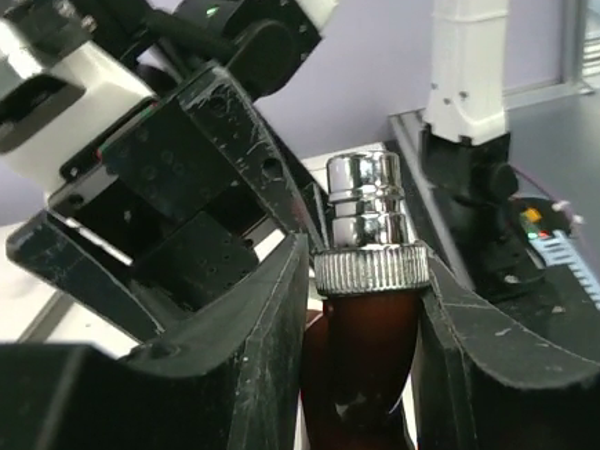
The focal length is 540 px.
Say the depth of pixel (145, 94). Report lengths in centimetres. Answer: 22.8 centimetres
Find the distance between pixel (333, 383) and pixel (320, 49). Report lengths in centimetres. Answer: 71.9 centimetres
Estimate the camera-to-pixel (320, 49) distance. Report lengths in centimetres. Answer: 76.8 centimetres
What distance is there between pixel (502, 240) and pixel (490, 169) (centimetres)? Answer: 10.1 centimetres
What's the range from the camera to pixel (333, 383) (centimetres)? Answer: 11.0 centimetres
